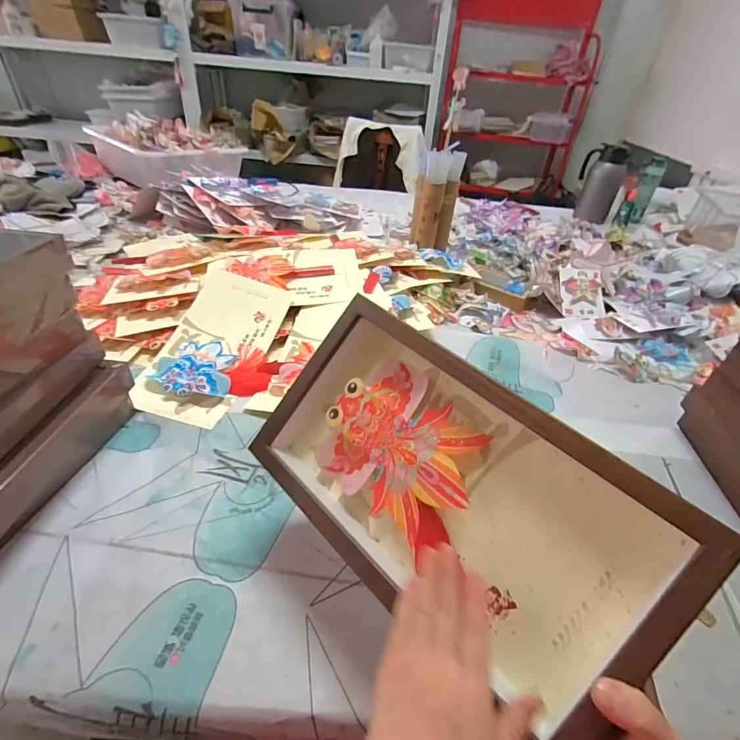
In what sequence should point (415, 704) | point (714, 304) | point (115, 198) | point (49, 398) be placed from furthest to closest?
point (115, 198)
point (714, 304)
point (49, 398)
point (415, 704)

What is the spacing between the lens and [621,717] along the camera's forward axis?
0.233 meters

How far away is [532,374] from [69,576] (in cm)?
76.6

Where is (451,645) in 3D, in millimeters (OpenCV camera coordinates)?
(56, 190, 278)

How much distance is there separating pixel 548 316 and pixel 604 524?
32.19 inches

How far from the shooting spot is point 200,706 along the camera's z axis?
0.356 metres

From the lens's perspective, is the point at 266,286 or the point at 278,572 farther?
the point at 266,286

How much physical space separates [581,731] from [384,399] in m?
0.268

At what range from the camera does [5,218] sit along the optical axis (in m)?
1.107

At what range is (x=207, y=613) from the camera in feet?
1.360

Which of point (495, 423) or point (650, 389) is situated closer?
point (495, 423)

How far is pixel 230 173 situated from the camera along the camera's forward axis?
171.9cm

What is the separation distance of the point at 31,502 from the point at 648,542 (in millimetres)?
621

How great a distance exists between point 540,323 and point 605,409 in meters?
0.283

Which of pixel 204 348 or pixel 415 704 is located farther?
pixel 204 348

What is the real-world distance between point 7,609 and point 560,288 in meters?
1.186

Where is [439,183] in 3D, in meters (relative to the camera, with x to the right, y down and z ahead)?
(0.181, -0.488, 1.052)

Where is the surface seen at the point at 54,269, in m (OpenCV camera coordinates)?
(-0.382, -0.122, 0.489)

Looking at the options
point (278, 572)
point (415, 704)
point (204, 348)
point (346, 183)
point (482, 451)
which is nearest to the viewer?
point (415, 704)

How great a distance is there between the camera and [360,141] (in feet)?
7.042

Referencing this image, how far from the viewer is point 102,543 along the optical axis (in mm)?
464

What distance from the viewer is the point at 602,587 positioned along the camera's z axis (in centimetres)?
29.2

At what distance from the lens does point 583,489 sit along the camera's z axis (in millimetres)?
315
